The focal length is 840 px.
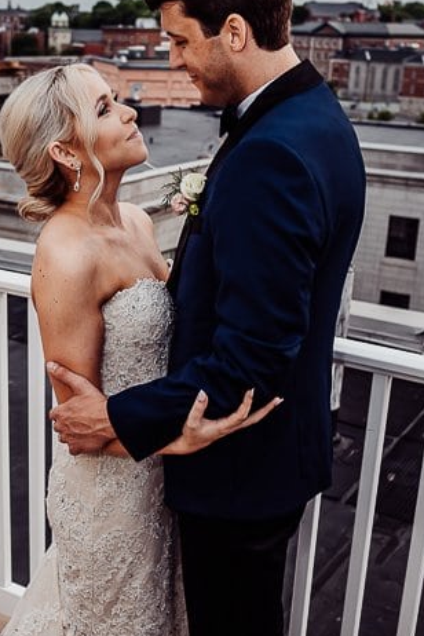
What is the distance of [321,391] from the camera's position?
150 centimetres

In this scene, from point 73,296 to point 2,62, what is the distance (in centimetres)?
2538

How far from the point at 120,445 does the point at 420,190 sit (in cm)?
2857

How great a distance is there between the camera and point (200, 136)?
28488 millimetres

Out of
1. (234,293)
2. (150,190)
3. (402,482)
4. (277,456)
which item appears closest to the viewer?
(234,293)

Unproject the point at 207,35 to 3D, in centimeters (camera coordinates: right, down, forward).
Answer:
(-1, -44, 132)

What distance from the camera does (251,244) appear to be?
122 cm

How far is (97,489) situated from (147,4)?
0.88m

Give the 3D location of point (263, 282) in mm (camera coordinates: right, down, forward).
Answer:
(73, -50, 1214)

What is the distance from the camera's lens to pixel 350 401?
11.7 m

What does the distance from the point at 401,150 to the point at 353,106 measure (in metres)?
37.8

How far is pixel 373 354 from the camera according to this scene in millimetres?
1723

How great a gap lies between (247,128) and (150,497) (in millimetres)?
726

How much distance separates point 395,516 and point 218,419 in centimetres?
743

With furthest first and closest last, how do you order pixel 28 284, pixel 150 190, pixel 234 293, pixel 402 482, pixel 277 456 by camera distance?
pixel 150 190
pixel 402 482
pixel 28 284
pixel 277 456
pixel 234 293

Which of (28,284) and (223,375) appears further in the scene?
(28,284)

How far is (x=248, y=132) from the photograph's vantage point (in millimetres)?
1308

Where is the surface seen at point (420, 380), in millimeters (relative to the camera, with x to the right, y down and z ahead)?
(416, 126, 1715)

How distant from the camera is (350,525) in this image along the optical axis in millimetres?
7710

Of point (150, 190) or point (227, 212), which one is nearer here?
point (227, 212)

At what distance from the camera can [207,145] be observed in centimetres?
2703

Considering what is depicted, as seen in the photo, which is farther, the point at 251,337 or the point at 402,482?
the point at 402,482

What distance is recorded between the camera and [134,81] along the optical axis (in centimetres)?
4396
